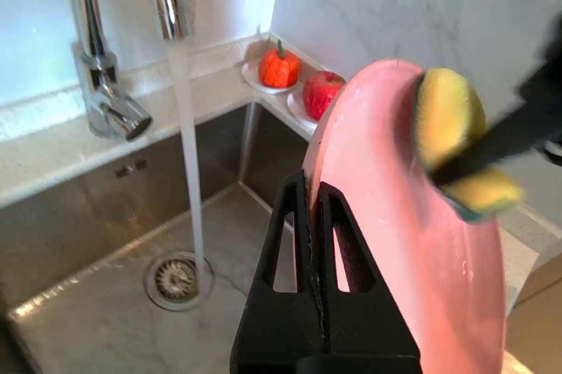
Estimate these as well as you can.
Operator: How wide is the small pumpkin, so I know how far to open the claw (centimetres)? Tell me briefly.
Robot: The breadth of the small pumpkin is about 7.8 centimetres.
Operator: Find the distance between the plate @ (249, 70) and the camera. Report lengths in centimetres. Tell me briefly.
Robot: The plate @ (249, 70) sits 68.6 centimetres from the camera.
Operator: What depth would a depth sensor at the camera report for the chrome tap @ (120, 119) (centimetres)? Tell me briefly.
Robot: In camera coordinates, the chrome tap @ (120, 119) has a depth of 43.4 centimetres.
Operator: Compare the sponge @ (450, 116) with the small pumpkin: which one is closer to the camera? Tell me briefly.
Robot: Of the sponge @ (450, 116) and the small pumpkin, the shallower in depth is the sponge.
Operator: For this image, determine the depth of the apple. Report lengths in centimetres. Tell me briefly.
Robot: The depth of the apple is 58.5 centimetres.
